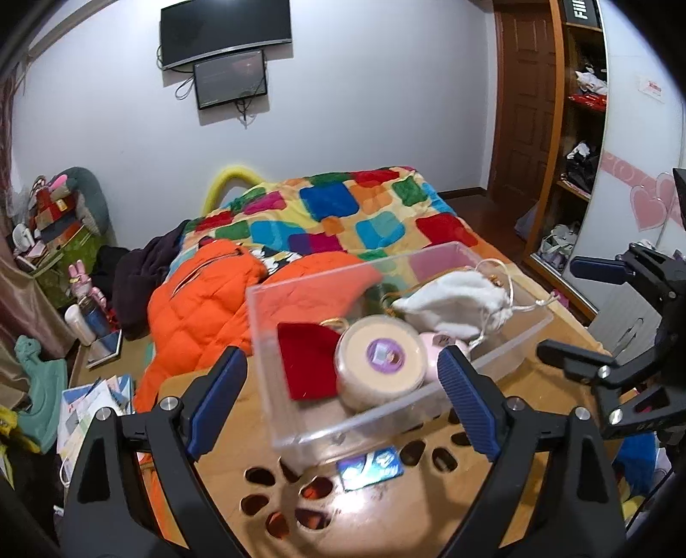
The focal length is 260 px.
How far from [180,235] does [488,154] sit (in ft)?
8.188

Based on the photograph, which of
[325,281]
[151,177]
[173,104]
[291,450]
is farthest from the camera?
[151,177]

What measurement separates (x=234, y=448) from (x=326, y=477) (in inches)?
3.36

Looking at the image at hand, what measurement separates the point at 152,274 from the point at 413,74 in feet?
6.390

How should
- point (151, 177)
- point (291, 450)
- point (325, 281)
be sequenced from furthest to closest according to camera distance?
point (151, 177)
point (325, 281)
point (291, 450)

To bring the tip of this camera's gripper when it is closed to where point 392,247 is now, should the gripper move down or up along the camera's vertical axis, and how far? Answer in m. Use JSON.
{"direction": "up", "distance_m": 0.115}

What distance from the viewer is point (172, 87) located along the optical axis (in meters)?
0.946

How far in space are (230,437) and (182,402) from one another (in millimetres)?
170

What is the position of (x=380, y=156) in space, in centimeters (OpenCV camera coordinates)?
(26.4, -87.0, 174.8)

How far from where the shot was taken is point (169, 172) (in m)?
1.237

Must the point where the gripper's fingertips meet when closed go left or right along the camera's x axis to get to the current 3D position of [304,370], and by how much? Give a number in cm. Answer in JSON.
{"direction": "left", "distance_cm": 3.5}

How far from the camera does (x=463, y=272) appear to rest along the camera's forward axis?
0.778 ft

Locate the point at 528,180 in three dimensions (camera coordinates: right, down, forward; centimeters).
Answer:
(153.5, -80.4, 167.4)

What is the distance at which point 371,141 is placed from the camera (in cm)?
165.2

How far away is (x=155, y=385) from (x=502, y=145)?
2654mm

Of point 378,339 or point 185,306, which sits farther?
point 185,306

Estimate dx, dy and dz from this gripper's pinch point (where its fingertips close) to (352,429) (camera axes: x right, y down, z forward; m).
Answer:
(0.006, 0.055, 0.006)

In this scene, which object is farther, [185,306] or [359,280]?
[185,306]

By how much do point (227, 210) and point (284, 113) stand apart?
2.879ft

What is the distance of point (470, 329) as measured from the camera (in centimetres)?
21.6

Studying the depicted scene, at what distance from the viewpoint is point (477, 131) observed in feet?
6.202

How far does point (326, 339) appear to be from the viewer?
0.248 m

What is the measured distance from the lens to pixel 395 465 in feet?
0.539

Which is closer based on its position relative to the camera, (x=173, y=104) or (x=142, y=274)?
(x=142, y=274)

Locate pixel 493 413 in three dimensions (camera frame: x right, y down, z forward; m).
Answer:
(0.047, 0.043, 0.065)

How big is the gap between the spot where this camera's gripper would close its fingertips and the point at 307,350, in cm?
12.1

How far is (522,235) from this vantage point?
63.06 inches
